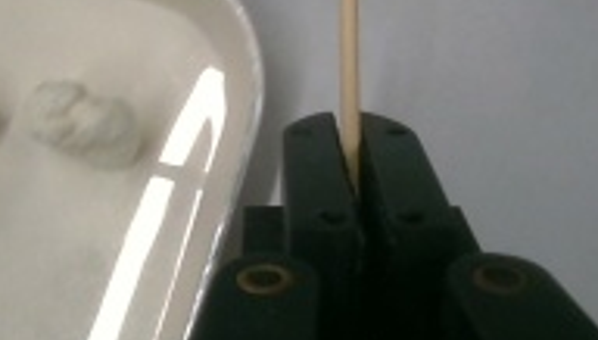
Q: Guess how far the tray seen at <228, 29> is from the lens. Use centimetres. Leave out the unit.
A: 13.4
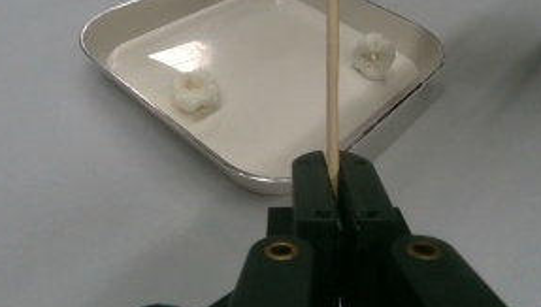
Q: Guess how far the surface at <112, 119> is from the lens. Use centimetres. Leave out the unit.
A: 19.4
